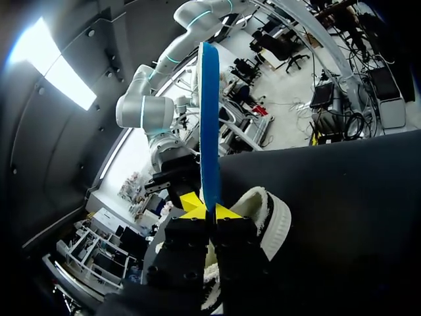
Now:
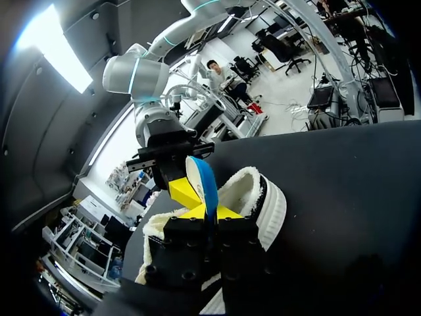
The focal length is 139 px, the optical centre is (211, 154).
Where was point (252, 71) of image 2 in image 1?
[254, 72]
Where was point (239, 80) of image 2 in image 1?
[241, 83]
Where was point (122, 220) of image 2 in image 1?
[136, 230]
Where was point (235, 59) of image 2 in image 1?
[235, 62]
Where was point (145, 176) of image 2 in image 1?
hidden
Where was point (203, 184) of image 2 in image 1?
moved
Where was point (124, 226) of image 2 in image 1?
[139, 235]
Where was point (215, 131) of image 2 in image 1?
[223, 136]
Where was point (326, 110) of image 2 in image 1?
[329, 108]
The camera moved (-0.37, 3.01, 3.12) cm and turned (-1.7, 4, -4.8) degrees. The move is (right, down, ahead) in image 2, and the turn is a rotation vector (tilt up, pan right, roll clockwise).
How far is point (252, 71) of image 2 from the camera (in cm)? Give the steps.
Match in image 1: (254, 72)
Lens distortion: too large to triangulate
Estimated depth ≈ 430.4 cm
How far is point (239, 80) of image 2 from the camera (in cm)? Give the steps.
Match in image 1: (241, 83)
Lens distortion: too large to triangulate
Estimated depth ≈ 236.9 cm
